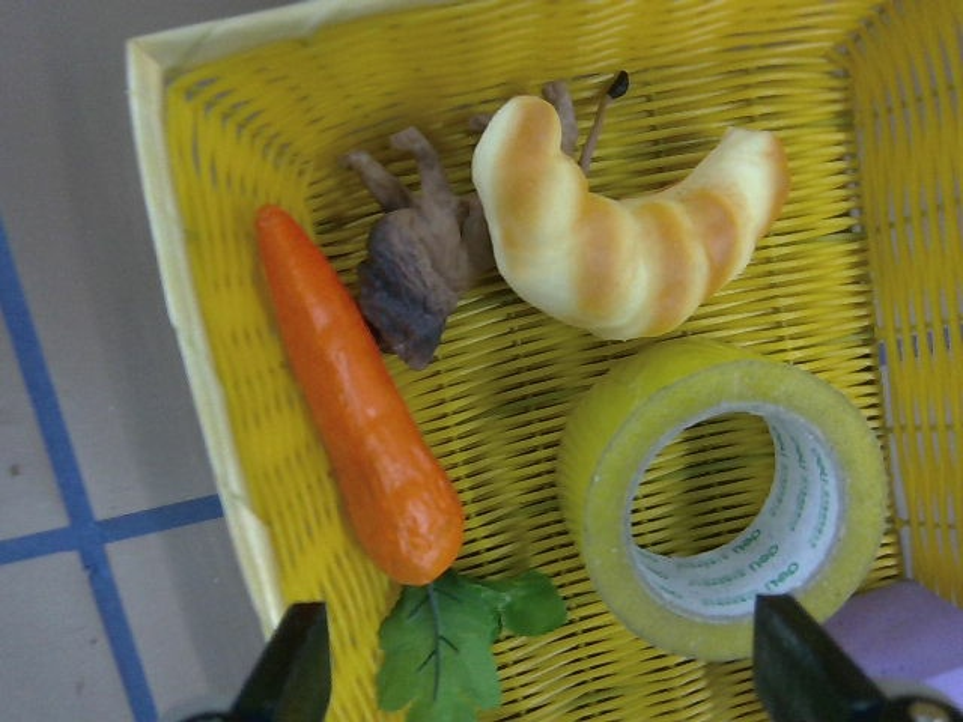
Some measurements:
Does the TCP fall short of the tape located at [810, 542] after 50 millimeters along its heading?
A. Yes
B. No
A
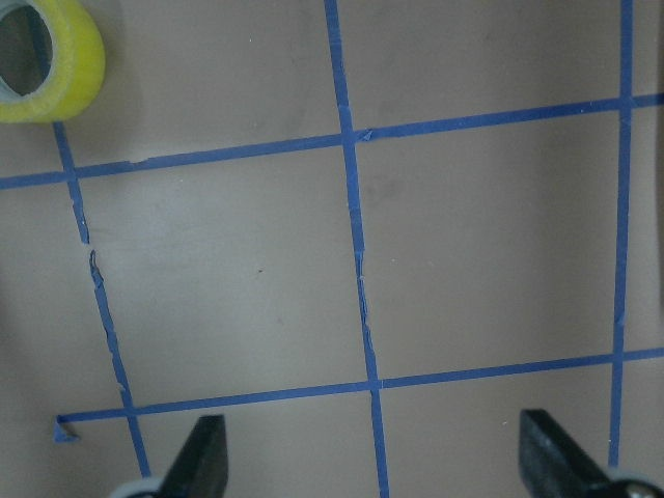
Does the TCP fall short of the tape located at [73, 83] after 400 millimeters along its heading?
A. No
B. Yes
A
